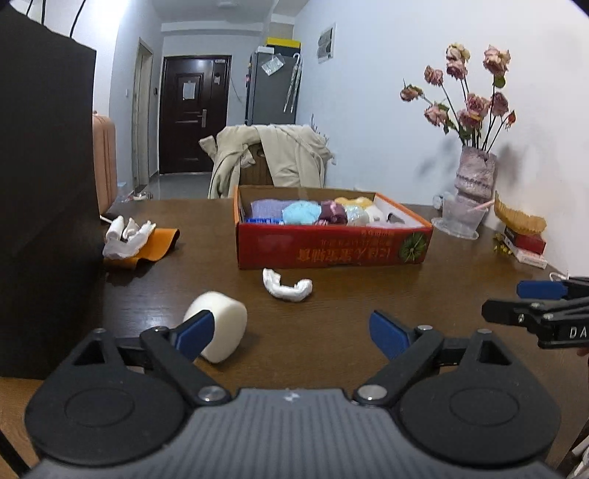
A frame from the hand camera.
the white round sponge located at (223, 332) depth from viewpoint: 8.8 inches
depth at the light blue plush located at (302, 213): 18.3 inches
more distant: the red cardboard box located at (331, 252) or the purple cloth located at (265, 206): the purple cloth
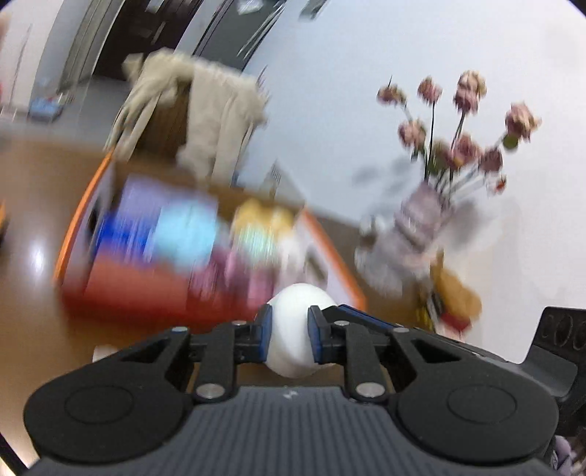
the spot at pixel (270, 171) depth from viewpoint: 60.1 inches
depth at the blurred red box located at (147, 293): 7.2 inches
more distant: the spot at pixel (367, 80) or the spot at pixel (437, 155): the spot at pixel (367, 80)
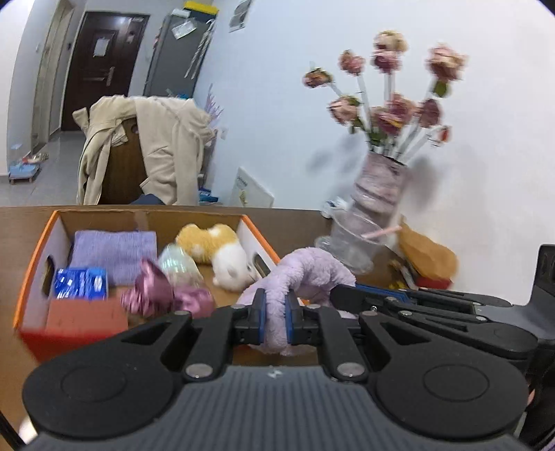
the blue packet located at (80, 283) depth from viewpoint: 9.7 inches
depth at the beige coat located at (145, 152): 34.0 inches
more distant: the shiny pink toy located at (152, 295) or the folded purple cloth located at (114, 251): the folded purple cloth
